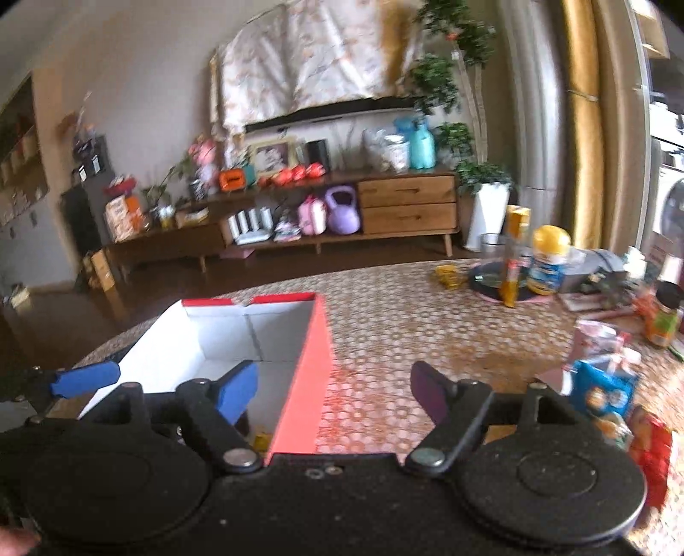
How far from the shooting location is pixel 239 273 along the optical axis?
1.86 meters

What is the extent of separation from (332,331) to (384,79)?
1.53 metres

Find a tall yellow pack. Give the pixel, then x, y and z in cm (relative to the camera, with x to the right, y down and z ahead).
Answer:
[513, 261], at (26.4, -4.5, 42.7)

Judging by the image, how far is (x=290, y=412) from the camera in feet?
0.74

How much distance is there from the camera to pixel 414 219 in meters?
1.56

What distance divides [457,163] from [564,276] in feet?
4.09

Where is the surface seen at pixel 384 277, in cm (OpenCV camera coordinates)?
(8.7, -2.6, 58.9)

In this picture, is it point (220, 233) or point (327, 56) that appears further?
point (220, 233)

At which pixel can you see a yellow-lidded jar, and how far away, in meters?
[549,265], 0.414 meters

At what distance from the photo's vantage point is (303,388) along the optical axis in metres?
0.26

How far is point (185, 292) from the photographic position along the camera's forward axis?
69.79 inches

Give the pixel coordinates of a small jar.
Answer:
(665,317)

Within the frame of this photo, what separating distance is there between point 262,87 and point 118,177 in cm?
136.3

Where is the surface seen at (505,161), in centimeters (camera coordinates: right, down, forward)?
(90.8, -70.5, 145.5)

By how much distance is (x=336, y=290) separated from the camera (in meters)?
0.58

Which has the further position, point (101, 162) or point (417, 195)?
point (101, 162)

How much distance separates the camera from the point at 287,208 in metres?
1.84

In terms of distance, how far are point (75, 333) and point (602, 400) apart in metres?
2.42

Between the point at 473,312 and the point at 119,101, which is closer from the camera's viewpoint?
the point at 473,312

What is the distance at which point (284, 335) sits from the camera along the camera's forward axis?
399 millimetres
